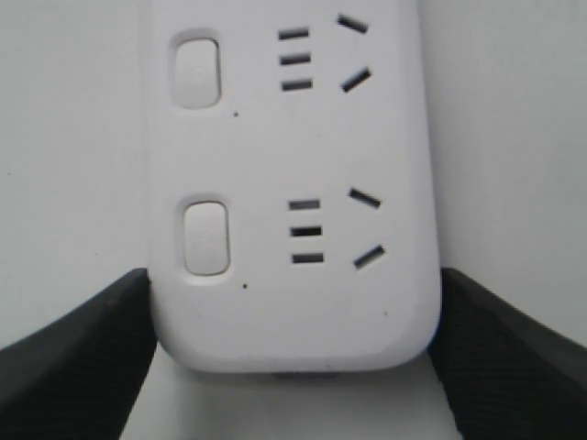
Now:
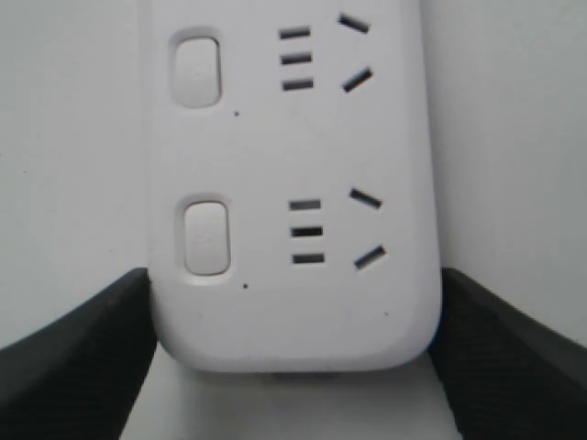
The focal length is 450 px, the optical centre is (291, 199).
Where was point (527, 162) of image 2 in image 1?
[515, 166]
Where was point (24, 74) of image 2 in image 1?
[15, 77]
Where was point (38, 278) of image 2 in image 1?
[28, 282]
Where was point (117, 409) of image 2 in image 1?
on the gripper
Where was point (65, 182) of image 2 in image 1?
[56, 186]
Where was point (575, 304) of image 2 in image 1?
[562, 307]
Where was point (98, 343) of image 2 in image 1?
on the gripper
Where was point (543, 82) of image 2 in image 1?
[530, 88]
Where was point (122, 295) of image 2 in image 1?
on the gripper
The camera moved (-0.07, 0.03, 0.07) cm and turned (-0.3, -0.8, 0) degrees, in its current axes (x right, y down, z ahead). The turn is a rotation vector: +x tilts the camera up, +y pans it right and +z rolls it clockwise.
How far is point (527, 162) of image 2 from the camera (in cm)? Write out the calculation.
Same point in image 1: (515, 166)
Lens distortion: small
With the camera's turn undone = (515, 166) rotated by (0.3, 0.8, 0) degrees = (523, 163)
Parallax in x = 523 - 527 = -4 px, too small to triangulate
Estimated depth ~ 12.8 cm
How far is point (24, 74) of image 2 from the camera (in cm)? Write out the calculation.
Same point in image 1: (15, 77)
Lens distortion: small
With the camera's turn undone = (15, 77) rotated by (0.3, 0.8, 0) degrees = (23, 76)
Parallax in y = 76 - 74 = 2 px, too small to triangulate
Estimated depth ~ 15.9 cm
